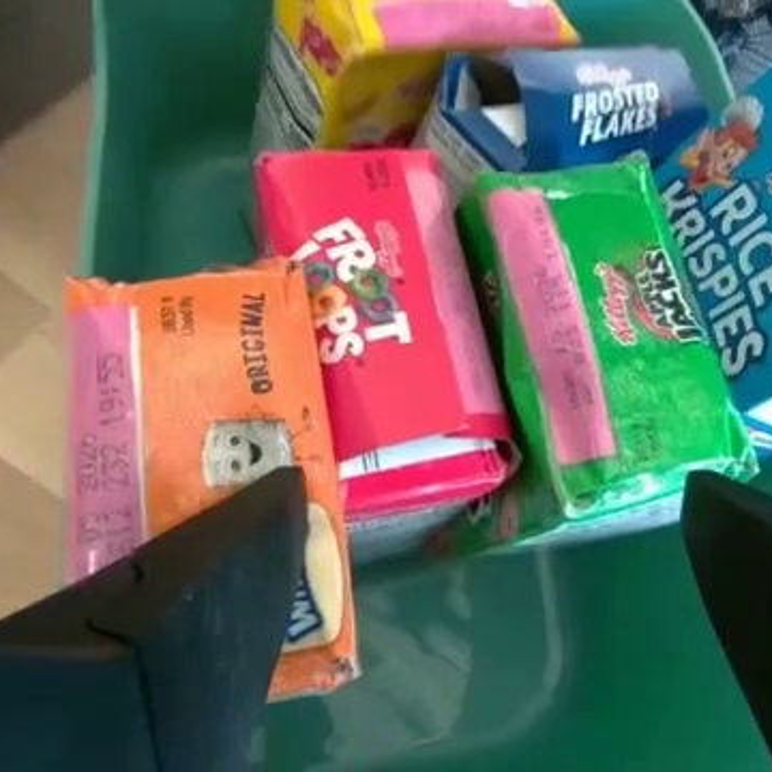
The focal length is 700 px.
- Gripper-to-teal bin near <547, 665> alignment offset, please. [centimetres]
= right: 3.1; down: 13.1
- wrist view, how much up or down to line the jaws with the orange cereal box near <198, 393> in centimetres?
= up: 1.5
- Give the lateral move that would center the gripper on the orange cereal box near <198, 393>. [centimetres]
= left: 4.9
